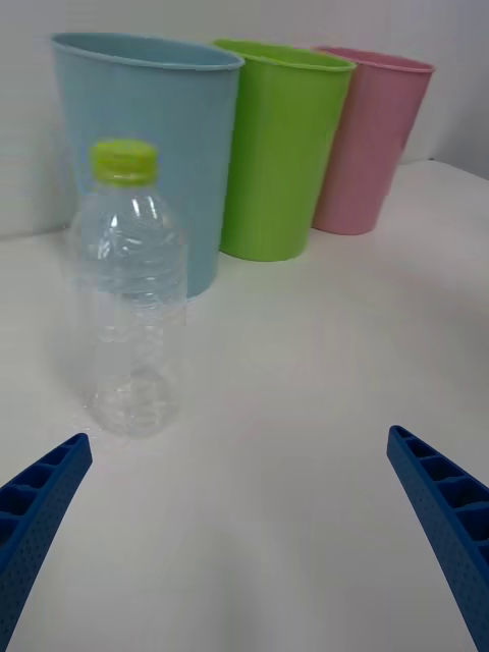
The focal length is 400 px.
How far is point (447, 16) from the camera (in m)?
0.745
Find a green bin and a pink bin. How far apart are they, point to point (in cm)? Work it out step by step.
Green bin: at (273, 148), depth ≈ 42.4 cm
Pink bin: at (369, 137), depth ≈ 51.2 cm
Gap across the image ≈ 14.1 cm
Depth gap = 51.2 - 42.4 = 8.8 cm
Total distance = √(gap across the image² + depth gap²) = √(14.1² + 8.8²) = 16.6 cm
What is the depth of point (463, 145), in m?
1.050
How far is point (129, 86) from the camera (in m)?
0.290
